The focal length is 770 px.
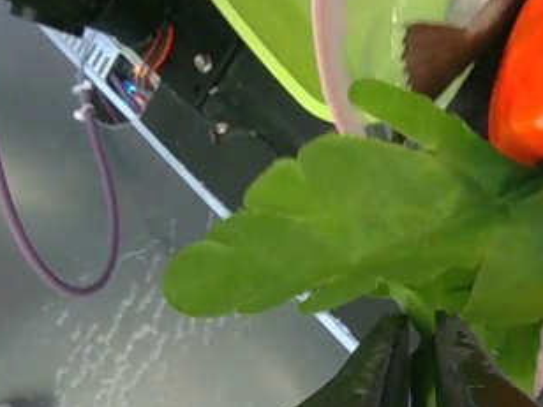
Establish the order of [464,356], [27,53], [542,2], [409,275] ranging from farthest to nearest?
[27,53] > [542,2] > [409,275] > [464,356]

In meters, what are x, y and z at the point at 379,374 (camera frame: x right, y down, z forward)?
(0.015, 0.024, 0.105)

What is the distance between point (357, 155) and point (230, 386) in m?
0.443

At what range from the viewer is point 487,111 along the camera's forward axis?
0.201 metres

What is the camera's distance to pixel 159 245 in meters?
0.634

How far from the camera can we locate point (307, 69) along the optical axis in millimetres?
496

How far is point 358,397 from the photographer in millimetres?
97

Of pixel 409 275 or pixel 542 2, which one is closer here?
pixel 409 275

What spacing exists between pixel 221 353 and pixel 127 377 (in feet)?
0.324

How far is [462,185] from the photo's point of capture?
166mm

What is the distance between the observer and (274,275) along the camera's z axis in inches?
5.84

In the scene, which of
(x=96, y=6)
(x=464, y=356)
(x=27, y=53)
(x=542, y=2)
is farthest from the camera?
(x=27, y=53)

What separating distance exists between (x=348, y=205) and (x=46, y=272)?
575 millimetres

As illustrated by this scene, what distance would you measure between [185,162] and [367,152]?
47.1 centimetres

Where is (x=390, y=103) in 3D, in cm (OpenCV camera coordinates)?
(2.7, -2.3, 17.1)

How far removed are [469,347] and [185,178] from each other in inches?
20.51

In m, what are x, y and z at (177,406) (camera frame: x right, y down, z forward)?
(-0.070, 0.156, 0.607)

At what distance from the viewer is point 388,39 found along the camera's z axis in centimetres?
22.0

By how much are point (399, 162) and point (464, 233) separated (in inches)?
0.82

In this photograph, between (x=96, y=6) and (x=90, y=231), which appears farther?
(x=90, y=231)

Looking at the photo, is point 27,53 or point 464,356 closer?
point 464,356

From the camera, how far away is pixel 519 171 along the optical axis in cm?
17.8

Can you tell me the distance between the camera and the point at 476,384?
3.89 inches
